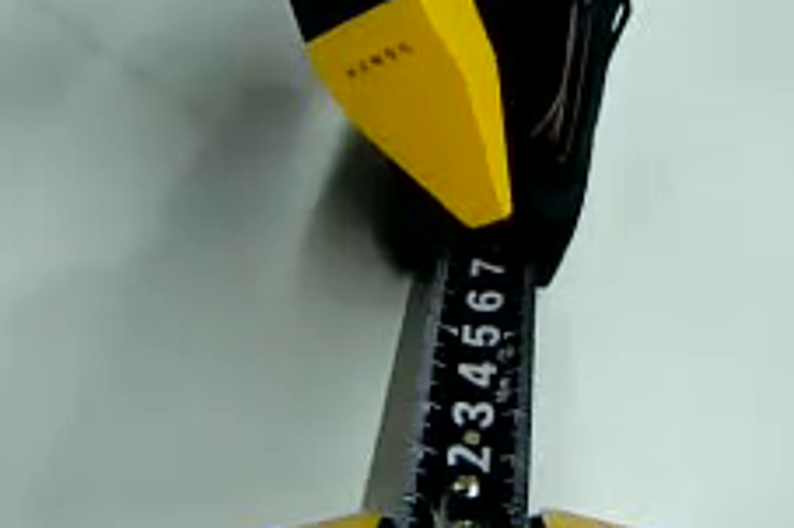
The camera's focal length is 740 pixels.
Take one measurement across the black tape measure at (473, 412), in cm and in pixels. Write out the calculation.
Actual size ≈ 2.1 cm
Endpoints: (418, 411), (530, 415)
Apparent size = √((530 − 418)² + (415 − 411)²) = 112 px
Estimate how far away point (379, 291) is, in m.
0.18
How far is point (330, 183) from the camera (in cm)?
20.8
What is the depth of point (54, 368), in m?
0.15
